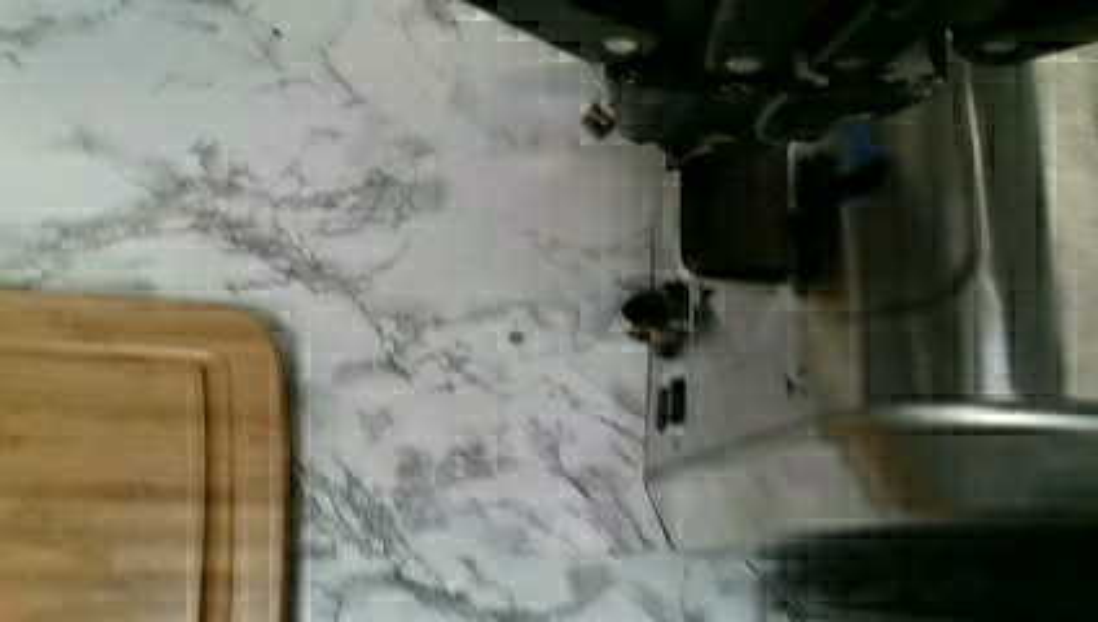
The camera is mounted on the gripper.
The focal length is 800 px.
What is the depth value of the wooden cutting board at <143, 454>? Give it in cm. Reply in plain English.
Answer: Maybe 27.4 centimetres.
